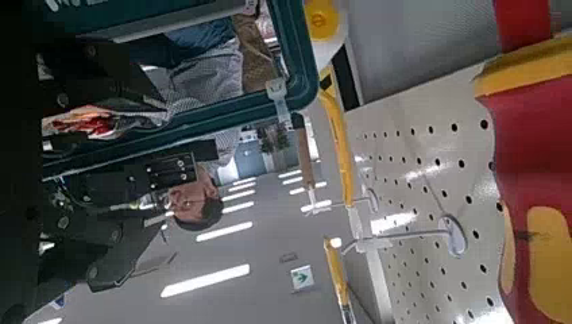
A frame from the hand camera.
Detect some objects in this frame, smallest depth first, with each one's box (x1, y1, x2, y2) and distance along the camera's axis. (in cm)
- red and yellow object: [475, 36, 572, 324]; 6.3 cm
- metal pegboard hook: [343, 215, 468, 258]; 25.5 cm
- white pegboard: [345, 66, 513, 324]; 26.4 cm
- yellow handled tool: [324, 238, 355, 324]; 40.5 cm
- ceiling light: [161, 265, 250, 298]; 317.3 cm

